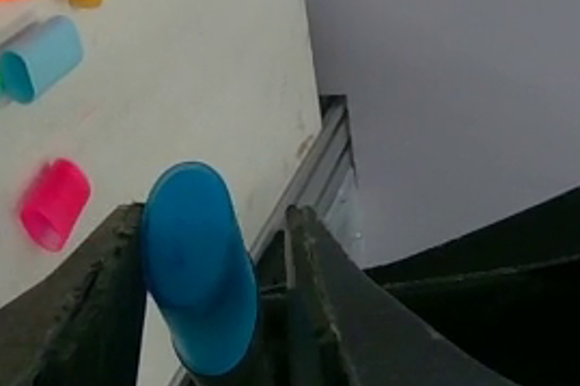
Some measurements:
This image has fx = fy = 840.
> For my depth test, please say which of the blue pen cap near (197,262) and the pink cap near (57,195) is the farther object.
the pink cap
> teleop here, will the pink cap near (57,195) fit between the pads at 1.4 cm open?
no
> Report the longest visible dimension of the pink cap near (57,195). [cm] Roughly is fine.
3 cm
